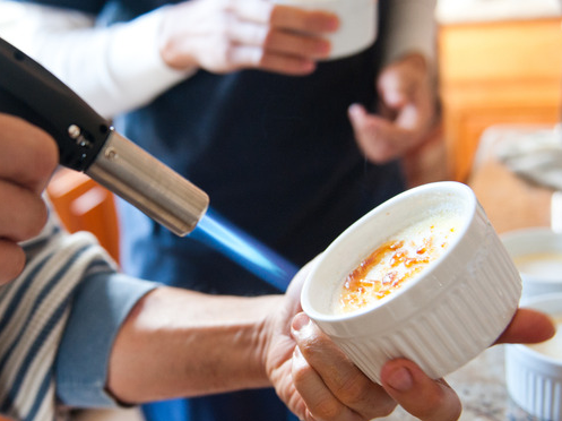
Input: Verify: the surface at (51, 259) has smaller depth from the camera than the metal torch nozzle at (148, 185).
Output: no
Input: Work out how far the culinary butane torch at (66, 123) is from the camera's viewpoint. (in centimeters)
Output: roughly 39.4 cm
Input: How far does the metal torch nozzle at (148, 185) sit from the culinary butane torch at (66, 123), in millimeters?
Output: roughly 43 mm
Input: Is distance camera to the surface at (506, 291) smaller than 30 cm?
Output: no
